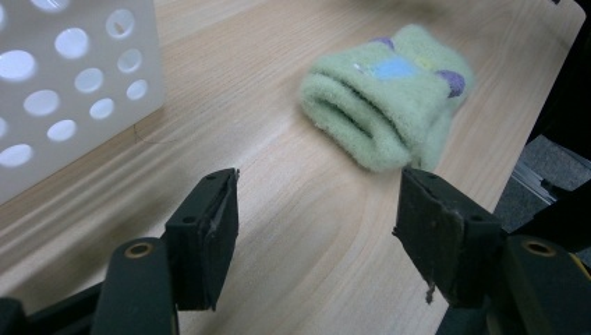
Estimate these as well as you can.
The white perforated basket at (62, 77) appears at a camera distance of 0.091 metres.
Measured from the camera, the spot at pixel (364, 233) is 0.139 metres away.
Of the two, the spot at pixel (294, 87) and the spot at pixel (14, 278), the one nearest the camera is the spot at pixel (14, 278).
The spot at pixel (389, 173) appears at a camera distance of 0.160 metres.
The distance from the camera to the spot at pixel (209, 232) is 0.070 metres.
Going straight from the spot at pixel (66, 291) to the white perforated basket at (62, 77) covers 0.070 metres.
